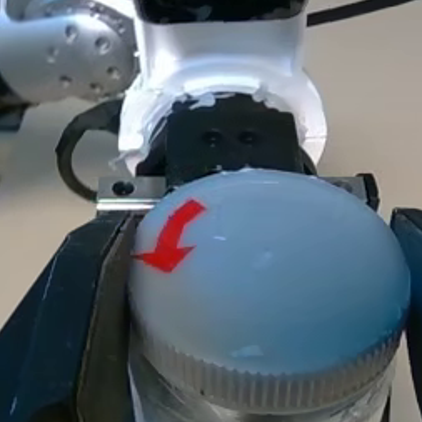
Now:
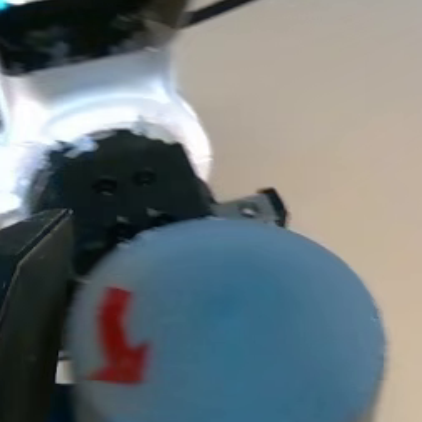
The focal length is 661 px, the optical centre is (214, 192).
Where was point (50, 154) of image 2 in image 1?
[175, 103]
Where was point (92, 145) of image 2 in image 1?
[212, 102]
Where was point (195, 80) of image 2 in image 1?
[371, 103]
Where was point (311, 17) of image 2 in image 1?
out of view
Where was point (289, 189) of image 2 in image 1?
out of view
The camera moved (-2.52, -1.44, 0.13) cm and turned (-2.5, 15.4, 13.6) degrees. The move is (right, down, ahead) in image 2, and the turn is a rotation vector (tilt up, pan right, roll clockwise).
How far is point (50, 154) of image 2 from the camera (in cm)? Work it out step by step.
In image 1: (175, 103)
Lens distortion: small
With the camera's turn undone = (175, 103) rotated by (2.5, -15.4, -13.6) degrees = (-35, 102)
Disparity in x = -35 - 50 = -85 px
Pixels from centre = -35 - 214 = -249 px
Depth = (focal length × move right - pixels from centre × move ahead) / disparity = (661 × (-2.52) - (-249) × 0.13) / (-85) = (-1665.72 - (-32.37)) / (-85) = -1633.35 / (-85) = 19.2 cm
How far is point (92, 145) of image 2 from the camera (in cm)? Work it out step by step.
In image 1: (212, 102)
Lens distortion: small
With the camera's turn undone = (212, 102) rotated by (2.5, -15.4, -13.6) degrees = (5, 93)
Disparity in x = 5 - 92 = -87 px
Pixels from centre = 5 - 214 = -209 px
Depth = (focal length × move right - pixels from centre × move ahead) / disparity = (661 × (-2.52) - (-209) × 0.13) / (-87) = (-1665.72 - (-27.17)) / (-87) = -1638.55 / (-87) = 18.8 cm
